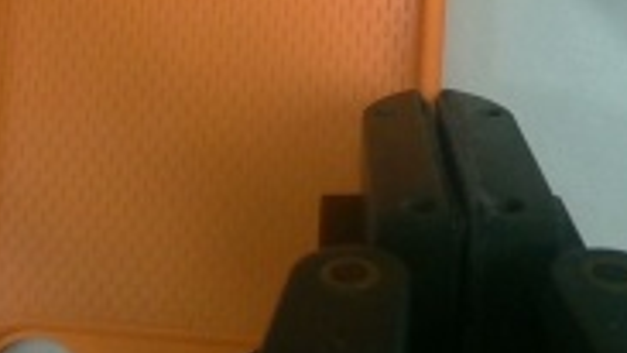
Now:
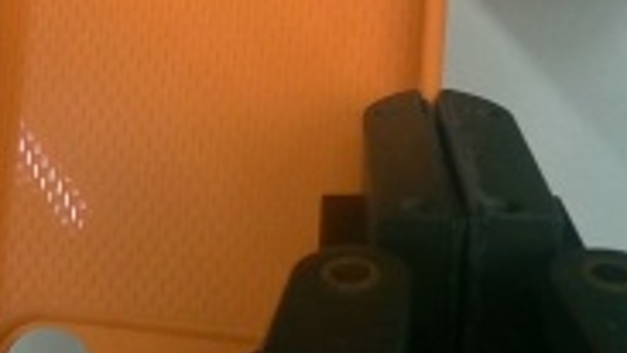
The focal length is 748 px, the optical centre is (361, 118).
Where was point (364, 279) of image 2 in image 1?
on the gripper
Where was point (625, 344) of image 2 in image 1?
on the gripper
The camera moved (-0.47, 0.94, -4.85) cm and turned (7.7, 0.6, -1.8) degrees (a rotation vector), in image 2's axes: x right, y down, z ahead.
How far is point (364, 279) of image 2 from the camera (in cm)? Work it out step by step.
Same point in image 1: it moves with the camera, so can't triangulate
Depth by eye ≈ 6.9 cm
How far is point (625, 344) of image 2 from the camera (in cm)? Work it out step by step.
Same point in image 1: it moves with the camera, so can't triangulate
Depth by eye ≈ 6.0 cm
